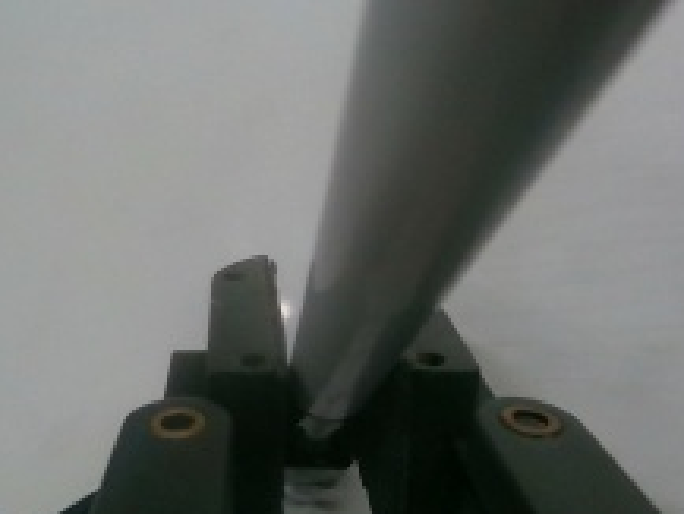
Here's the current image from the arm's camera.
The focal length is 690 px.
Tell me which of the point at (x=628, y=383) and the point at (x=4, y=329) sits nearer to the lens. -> The point at (x=628, y=383)
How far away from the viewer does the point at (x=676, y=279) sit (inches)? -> 4.3 inches
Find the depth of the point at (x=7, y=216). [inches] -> 6.7 inches
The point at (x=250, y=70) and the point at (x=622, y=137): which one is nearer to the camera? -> The point at (x=622, y=137)
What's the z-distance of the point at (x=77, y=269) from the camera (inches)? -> 6.1 inches
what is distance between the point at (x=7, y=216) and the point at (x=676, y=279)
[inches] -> 5.9 inches
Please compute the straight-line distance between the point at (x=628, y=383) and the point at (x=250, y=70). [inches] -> 4.0 inches
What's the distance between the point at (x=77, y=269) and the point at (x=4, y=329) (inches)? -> 0.9 inches
